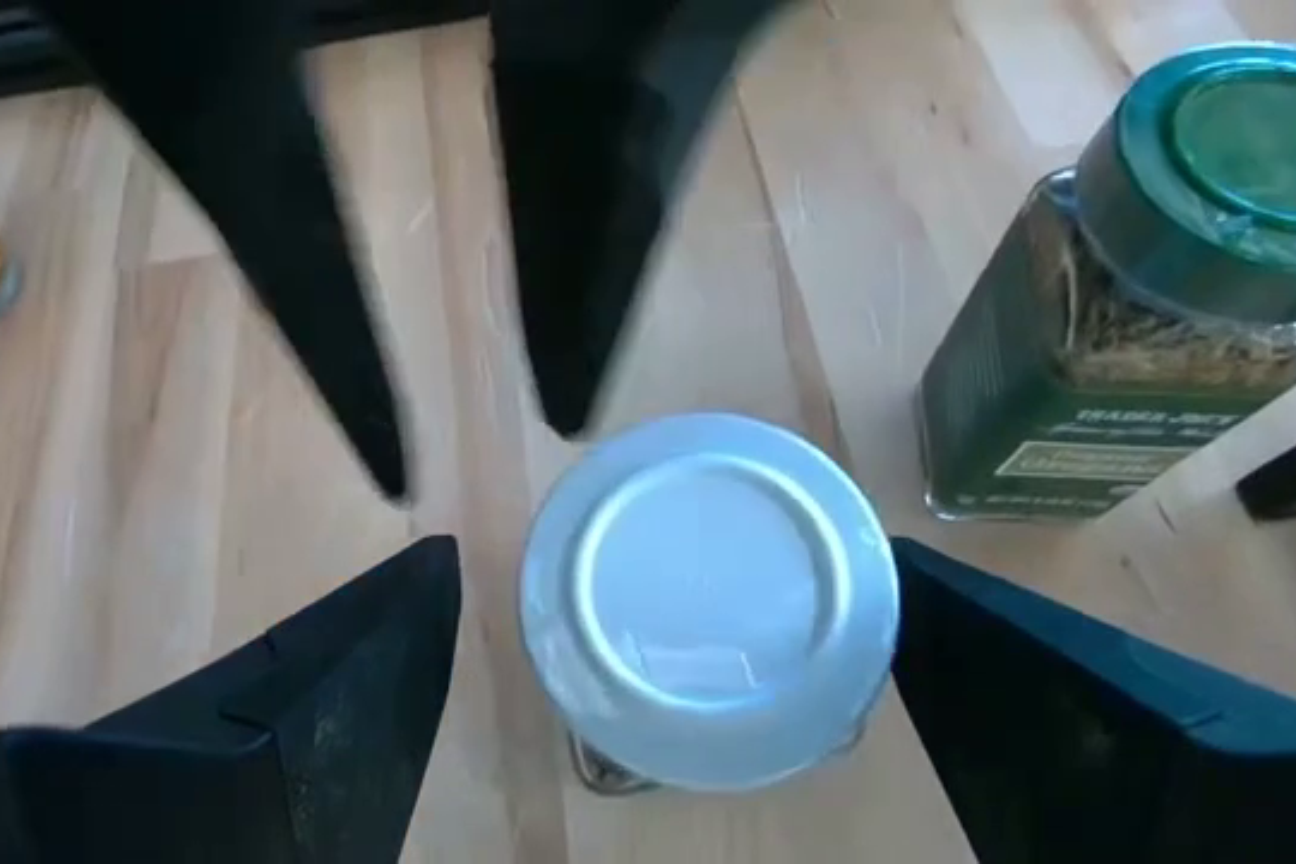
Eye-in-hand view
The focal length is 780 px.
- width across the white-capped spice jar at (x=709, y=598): 4.4 cm.
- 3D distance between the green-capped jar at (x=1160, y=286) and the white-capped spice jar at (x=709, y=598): 8.7 cm.
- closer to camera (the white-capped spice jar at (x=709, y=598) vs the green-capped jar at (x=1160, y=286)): The white-capped spice jar.
